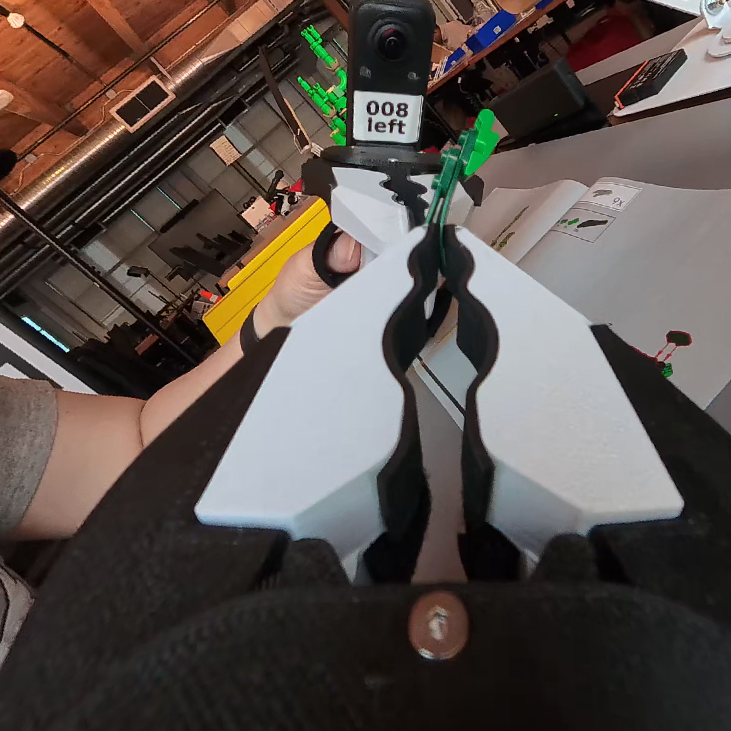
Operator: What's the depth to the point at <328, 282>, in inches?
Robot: 9.9
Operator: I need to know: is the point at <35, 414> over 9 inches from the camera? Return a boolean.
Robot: true
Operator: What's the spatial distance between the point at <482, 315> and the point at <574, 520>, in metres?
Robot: 0.043
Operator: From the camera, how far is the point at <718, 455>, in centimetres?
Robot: 6.7
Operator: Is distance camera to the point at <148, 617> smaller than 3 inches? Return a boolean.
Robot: true
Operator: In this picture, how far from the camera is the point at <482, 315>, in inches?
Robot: 3.8
